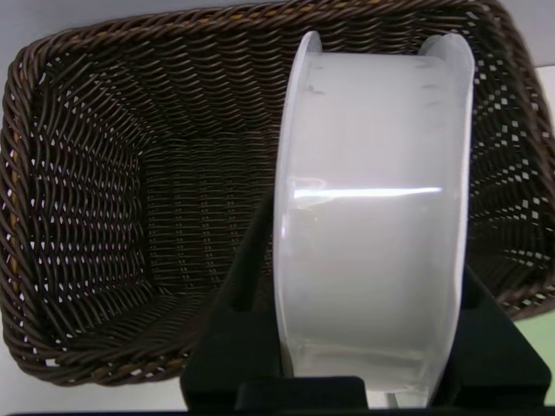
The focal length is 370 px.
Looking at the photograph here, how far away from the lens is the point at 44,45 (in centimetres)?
23.3

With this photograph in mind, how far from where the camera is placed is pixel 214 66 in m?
0.250

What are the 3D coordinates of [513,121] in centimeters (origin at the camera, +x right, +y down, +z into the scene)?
(13.7, -5.0, 20.4)

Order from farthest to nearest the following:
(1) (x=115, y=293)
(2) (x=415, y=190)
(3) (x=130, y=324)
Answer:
(1) (x=115, y=293)
(3) (x=130, y=324)
(2) (x=415, y=190)

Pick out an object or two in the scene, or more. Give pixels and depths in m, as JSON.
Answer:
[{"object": "white tape roll", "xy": [370, 219], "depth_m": 0.070}]

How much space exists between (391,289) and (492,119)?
20.0 centimetres

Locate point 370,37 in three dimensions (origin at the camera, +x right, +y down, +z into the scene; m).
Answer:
(0.061, -0.112, 0.239)

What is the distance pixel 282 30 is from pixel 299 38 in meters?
0.013

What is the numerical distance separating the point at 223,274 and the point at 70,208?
110 mm

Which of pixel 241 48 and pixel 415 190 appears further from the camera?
pixel 241 48

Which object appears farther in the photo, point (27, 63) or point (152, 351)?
point (27, 63)

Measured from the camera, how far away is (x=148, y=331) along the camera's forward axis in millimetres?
213

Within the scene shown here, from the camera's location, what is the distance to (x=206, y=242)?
0.951 feet

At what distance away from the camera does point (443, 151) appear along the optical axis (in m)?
0.072

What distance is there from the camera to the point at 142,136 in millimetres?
305

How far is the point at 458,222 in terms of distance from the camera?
0.068m

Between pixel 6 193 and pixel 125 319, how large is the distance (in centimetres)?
9.5

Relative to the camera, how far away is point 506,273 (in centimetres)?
19.3
